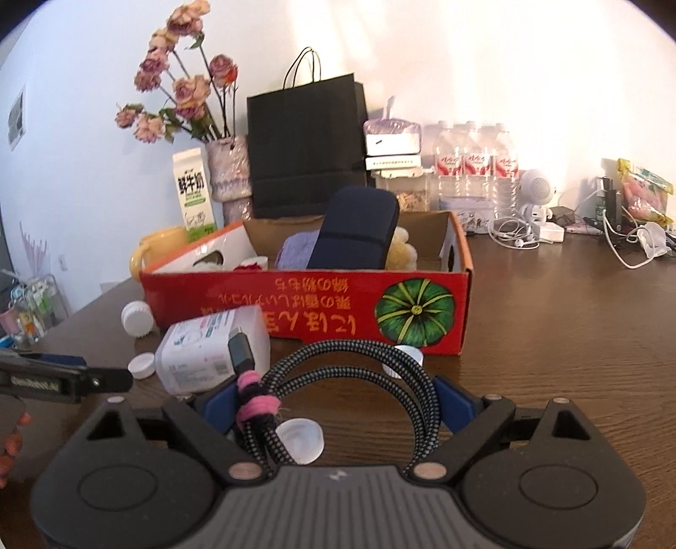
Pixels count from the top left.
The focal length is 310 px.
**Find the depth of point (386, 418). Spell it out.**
Nineteen centimetres

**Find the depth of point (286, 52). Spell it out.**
Fifty-seven centimetres

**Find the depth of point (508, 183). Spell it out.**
Fifty-six centimetres

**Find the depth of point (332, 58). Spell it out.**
Fifty-six centimetres

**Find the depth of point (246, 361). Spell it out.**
Thirteen centimetres

